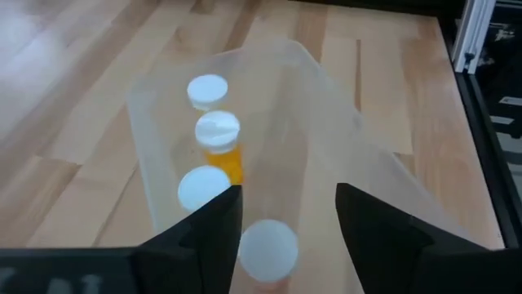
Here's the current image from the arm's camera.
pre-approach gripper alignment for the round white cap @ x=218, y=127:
0.036 m left, 0.015 m up
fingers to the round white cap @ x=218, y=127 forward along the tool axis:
0.050 m
